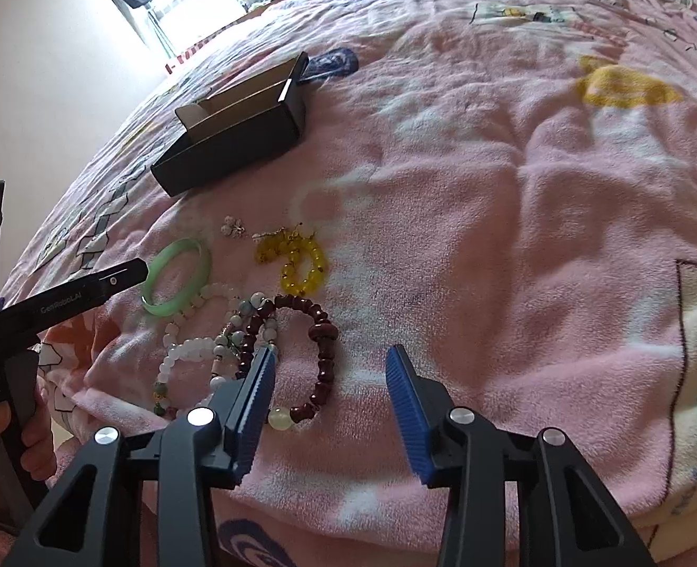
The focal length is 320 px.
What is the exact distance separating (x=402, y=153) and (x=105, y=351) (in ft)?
0.958

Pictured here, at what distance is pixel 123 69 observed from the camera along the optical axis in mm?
1413

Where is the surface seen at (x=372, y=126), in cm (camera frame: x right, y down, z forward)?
(2.2, -13.1, 24.9)

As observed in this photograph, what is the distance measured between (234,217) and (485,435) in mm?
234

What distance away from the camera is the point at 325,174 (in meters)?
0.225

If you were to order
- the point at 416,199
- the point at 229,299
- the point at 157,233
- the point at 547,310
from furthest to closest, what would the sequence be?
the point at 157,233 > the point at 229,299 > the point at 416,199 > the point at 547,310

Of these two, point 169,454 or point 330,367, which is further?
point 330,367

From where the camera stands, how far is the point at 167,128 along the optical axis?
496mm

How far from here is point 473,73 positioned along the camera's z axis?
0.256 meters

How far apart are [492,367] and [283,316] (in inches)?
4.45

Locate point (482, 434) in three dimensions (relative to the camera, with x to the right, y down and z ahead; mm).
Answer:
(34, 38, 70)

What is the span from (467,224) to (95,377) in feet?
1.045

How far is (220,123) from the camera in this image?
32.3 centimetres

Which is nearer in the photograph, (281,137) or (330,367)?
(330,367)

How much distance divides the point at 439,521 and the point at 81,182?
2.969 feet

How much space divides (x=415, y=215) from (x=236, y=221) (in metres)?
0.141

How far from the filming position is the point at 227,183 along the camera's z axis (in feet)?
0.895

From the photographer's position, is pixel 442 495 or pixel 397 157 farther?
pixel 397 157

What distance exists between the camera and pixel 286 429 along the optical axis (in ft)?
0.463

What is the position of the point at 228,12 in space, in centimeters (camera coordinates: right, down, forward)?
(-96.1, -225.8, 185.1)

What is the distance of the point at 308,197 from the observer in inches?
8.70

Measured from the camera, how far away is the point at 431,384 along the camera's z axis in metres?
0.094

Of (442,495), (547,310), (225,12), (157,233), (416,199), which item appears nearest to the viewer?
(442,495)
